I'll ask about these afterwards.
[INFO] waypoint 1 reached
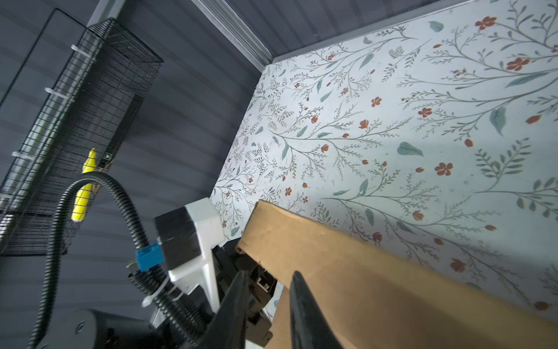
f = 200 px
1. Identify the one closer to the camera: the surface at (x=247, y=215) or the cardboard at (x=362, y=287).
The cardboard at (x=362, y=287)
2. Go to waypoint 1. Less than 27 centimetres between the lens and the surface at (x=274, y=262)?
Yes
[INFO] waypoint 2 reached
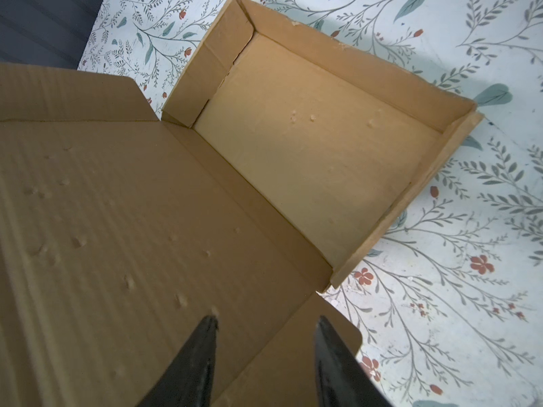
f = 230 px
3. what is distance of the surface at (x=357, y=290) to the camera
About 22.6 centimetres
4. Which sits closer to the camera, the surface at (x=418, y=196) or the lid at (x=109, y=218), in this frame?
The lid at (x=109, y=218)
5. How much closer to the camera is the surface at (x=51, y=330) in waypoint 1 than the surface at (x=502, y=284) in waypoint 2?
4.2 centimetres
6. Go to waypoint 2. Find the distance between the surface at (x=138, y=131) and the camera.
About 25.4 centimetres
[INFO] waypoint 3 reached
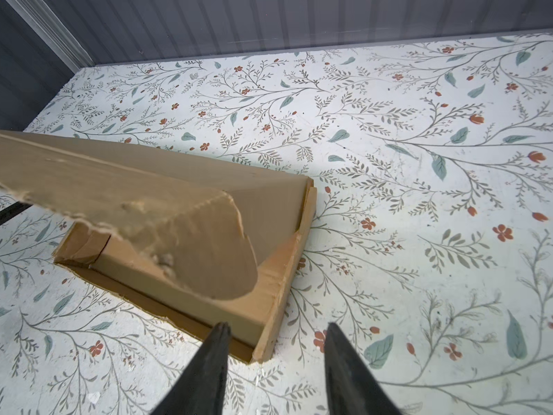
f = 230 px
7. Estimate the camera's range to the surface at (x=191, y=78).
About 49.1 centimetres
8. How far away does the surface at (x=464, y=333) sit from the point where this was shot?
About 20.8 centimetres
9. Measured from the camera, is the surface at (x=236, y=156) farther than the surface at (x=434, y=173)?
Yes
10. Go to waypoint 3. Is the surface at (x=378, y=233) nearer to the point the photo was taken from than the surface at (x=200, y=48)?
Yes
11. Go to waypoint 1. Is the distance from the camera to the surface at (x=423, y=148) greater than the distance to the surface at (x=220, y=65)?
No
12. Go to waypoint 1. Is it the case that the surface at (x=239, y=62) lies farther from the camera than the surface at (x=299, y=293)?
Yes
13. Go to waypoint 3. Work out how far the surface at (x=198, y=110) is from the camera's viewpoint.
About 43.5 centimetres
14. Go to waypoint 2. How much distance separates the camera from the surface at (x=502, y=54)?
About 20.0 centimetres
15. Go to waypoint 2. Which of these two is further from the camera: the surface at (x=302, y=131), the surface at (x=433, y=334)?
The surface at (x=302, y=131)
